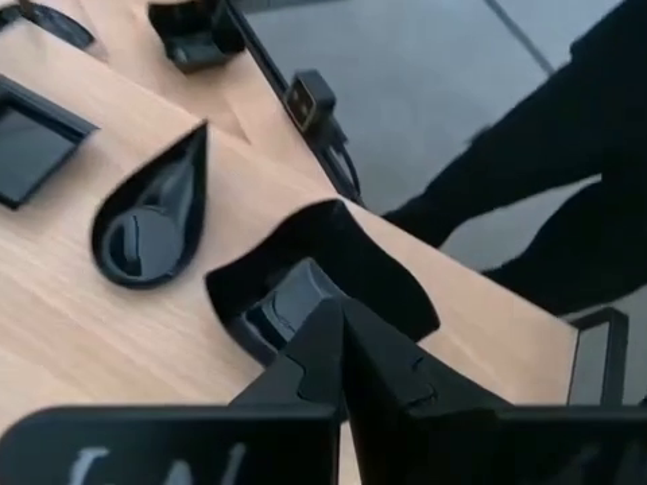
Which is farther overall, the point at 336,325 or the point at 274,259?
the point at 274,259

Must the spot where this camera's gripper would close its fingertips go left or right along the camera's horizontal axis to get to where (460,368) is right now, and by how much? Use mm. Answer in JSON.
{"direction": "right", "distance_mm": 70}

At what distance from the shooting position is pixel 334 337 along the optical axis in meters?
0.081

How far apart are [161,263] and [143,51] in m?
0.353

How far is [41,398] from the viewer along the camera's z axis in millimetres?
182

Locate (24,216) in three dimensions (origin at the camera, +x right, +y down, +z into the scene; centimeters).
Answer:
(-14.9, -1.3, 20.9)

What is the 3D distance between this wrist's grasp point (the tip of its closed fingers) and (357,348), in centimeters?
3.0

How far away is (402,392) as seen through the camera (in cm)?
6.1

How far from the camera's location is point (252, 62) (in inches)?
19.69

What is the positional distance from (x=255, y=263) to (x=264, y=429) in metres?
0.177

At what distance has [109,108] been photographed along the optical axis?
9.81 inches

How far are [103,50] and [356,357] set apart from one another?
49.3 centimetres

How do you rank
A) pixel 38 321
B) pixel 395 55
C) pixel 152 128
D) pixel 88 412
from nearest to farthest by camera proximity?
pixel 88 412, pixel 38 321, pixel 152 128, pixel 395 55

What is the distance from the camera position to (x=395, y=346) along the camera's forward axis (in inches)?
3.03

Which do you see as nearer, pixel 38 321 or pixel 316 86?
pixel 38 321

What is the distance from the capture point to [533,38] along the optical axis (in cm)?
223.6

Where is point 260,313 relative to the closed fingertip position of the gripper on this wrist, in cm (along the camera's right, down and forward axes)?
(-3.7, 1.6, 11.1)

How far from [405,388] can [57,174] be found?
0.742 feet

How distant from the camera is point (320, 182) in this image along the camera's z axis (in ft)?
1.495

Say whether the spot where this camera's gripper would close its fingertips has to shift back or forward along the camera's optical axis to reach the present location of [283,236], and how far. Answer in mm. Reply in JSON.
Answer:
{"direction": "forward", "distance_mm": 108}

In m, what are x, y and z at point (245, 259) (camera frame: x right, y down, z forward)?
(-0.036, 0.008, 0.201)

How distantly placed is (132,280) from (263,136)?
0.945 feet

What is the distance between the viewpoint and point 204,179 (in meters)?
0.229

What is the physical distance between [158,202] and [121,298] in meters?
0.050

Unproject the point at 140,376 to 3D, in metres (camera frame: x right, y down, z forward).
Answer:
(-0.084, 0.062, 0.196)

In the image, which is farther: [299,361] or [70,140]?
[70,140]

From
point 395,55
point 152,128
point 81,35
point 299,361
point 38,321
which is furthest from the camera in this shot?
point 395,55
